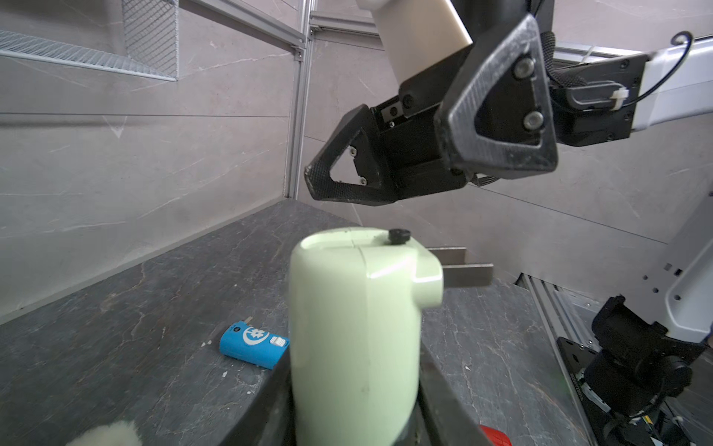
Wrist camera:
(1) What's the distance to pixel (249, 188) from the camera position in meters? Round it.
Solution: Roughly 0.68m
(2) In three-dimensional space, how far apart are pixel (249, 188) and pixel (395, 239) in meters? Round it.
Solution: Roughly 0.68m
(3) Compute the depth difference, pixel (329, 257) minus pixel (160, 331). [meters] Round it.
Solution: Roughly -0.27m
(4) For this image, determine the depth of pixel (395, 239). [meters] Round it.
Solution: Roughly 0.07m
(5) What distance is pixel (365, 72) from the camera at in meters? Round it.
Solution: Roughly 0.68m
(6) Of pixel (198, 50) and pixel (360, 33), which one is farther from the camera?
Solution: Pixel (360, 33)
